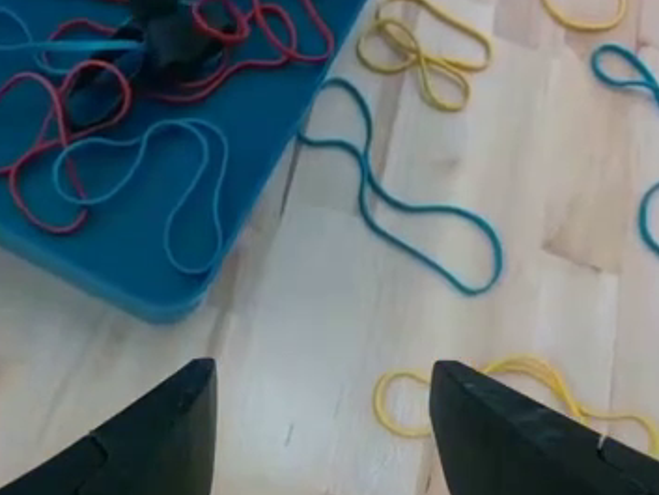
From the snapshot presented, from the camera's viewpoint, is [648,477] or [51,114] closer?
[648,477]

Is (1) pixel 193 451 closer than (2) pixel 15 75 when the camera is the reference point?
Yes

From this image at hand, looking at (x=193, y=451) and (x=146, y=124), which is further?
(x=146, y=124)

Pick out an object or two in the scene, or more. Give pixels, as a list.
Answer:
- yellow band (551, 378)

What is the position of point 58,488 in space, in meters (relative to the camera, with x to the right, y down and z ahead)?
(-0.027, 0.024, 0.058)

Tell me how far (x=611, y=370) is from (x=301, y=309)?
157 millimetres

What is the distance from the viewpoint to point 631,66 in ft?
1.25

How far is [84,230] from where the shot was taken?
0.27m

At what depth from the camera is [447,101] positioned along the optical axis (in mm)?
340

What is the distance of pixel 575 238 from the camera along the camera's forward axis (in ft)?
1.08

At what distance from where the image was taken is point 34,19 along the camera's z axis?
0.30m

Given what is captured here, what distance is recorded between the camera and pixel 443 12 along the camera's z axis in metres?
0.36

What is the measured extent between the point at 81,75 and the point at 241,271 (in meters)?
0.12

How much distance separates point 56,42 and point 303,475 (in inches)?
8.94

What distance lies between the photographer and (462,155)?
330 mm

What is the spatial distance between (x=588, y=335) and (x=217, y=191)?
0.20 m

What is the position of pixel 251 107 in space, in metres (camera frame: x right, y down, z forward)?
(-0.040, -0.070, 0.307)

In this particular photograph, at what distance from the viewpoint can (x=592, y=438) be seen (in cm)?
7.7
